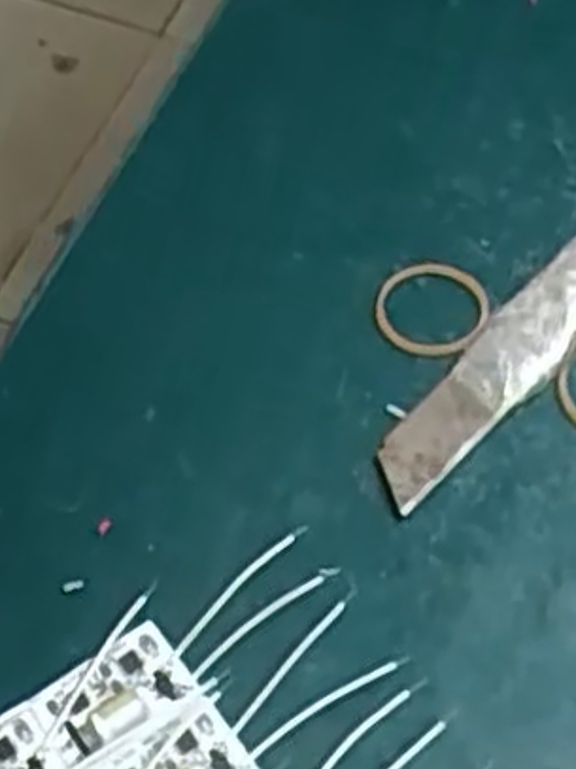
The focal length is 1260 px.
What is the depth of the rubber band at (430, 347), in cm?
33.9
